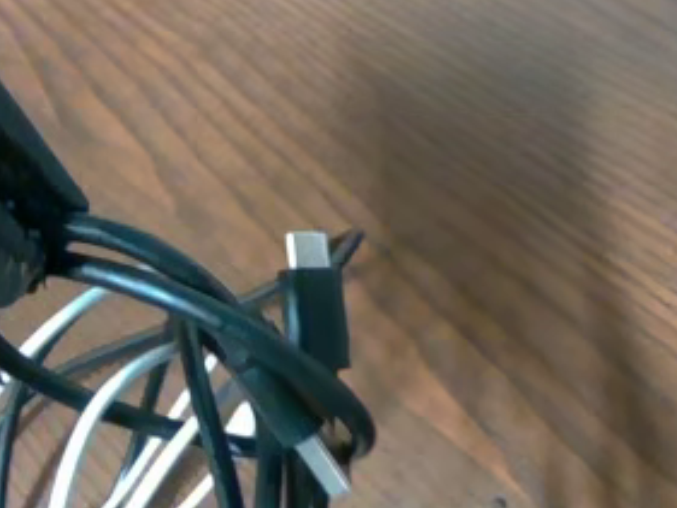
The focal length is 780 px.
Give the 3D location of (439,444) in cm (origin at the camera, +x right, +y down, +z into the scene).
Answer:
(3.3, 6.2, 25.0)

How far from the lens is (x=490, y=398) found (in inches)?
10.01

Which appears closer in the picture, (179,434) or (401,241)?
(179,434)

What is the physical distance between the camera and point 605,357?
0.821ft

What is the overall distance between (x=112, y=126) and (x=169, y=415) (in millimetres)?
150

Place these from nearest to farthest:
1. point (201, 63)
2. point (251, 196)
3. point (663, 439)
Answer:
point (663, 439) → point (251, 196) → point (201, 63)

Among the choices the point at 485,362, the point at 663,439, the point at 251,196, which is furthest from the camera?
the point at 251,196

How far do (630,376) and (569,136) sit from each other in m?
0.108

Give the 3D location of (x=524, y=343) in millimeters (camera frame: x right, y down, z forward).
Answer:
(64, 31, 262)

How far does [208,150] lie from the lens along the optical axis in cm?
35.2

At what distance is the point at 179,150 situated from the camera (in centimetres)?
35.6

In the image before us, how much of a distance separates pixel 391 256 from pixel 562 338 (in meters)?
0.073

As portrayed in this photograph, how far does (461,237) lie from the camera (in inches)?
11.53

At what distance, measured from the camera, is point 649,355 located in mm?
247

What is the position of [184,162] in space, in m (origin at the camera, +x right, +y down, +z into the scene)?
(-0.062, -0.038, 0.350)

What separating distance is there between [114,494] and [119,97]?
188mm

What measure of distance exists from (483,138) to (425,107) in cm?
3.1

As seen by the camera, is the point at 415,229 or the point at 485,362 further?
the point at 415,229

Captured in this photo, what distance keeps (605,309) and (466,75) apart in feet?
0.424

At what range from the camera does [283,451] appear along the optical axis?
0.131m

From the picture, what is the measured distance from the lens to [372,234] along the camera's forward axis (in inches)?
11.98

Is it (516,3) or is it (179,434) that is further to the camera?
(516,3)

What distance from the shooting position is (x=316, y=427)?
0.413 feet
